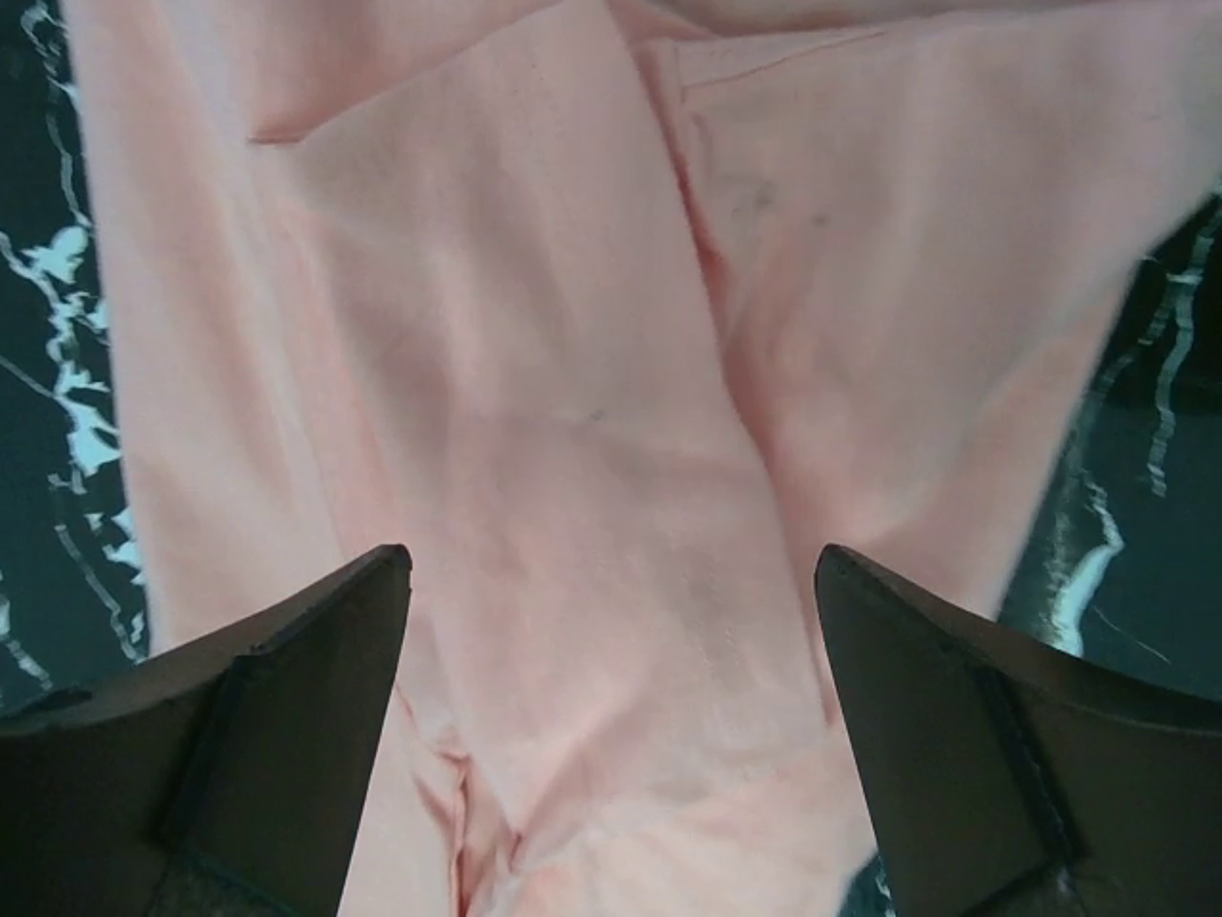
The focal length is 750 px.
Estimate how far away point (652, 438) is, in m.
0.186
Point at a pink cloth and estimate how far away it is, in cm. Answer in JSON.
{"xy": [617, 306], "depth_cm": 17.7}
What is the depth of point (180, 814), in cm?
7.3
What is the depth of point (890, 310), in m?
0.170
